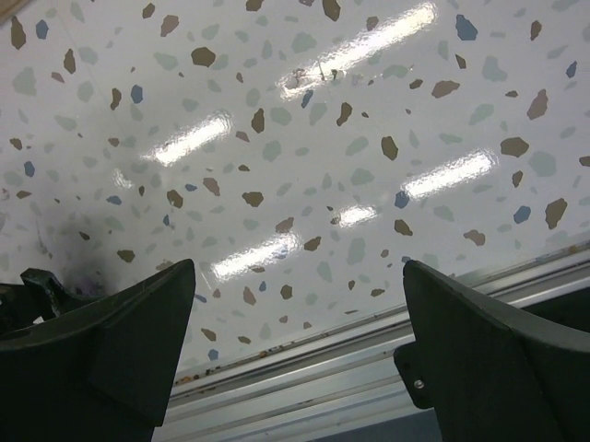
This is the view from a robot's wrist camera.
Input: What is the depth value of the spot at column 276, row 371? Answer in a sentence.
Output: From the lens, the spot at column 276, row 371 is about 38.5cm away.
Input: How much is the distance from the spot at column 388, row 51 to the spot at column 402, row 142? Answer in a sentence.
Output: The 3D distance between the spot at column 388, row 51 and the spot at column 402, row 142 comes to 7.2cm.
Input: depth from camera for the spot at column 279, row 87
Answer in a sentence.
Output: The camera depth at the spot at column 279, row 87 is 30.4cm.
